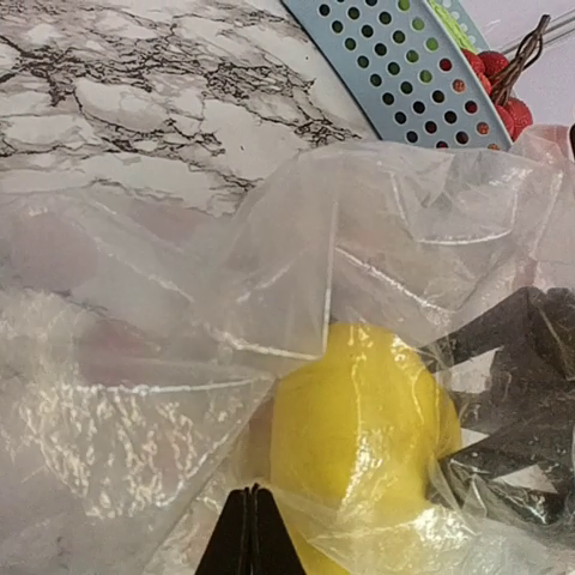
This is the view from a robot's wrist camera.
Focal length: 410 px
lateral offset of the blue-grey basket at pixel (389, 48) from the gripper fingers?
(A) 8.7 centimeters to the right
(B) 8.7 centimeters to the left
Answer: A
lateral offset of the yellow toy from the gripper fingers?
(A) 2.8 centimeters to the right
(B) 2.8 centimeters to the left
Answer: A
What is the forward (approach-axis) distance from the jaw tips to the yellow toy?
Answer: 1.0 centimeters
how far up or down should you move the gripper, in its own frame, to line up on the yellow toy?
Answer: 1.9 centimeters up
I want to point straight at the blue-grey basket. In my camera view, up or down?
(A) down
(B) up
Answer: B
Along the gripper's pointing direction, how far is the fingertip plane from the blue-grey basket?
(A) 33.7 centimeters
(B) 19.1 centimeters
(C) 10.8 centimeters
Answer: B
